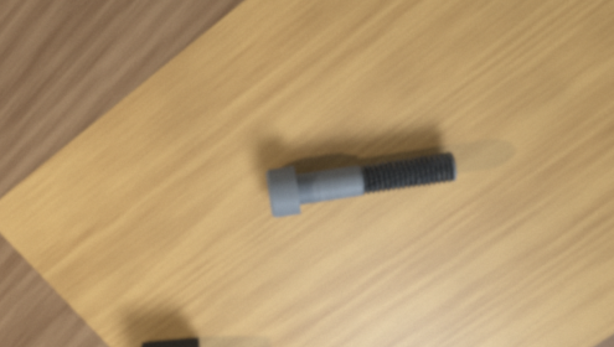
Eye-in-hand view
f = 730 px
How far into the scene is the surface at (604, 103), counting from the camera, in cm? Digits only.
38.5
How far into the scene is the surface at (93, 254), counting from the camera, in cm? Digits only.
38.2
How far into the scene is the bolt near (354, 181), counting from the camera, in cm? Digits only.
36.3
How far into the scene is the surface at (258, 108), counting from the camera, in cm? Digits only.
36.9
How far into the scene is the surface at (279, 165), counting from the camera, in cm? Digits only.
37.8
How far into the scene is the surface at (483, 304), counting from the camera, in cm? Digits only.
41.1
